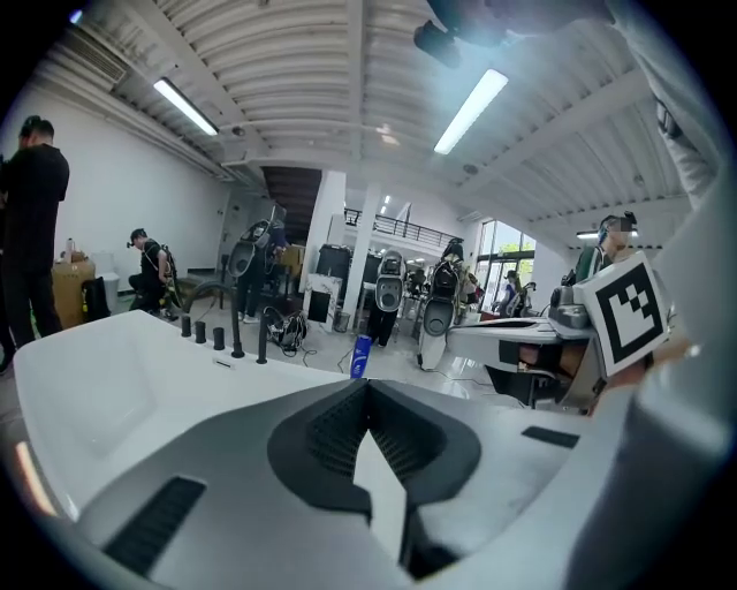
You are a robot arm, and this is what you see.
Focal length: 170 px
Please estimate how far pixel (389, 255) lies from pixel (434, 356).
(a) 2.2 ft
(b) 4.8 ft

b

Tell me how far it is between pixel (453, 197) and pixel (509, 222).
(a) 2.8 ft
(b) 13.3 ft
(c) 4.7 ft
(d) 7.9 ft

c

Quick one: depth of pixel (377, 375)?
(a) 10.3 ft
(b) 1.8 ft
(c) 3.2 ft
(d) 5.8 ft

d

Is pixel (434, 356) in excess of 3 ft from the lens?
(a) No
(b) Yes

b

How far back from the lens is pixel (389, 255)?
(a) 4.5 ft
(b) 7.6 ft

b

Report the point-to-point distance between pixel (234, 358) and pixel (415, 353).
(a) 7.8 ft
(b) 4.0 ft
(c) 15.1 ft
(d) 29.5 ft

a

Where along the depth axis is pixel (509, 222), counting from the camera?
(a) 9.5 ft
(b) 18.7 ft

a

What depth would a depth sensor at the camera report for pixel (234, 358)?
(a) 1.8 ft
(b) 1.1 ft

a

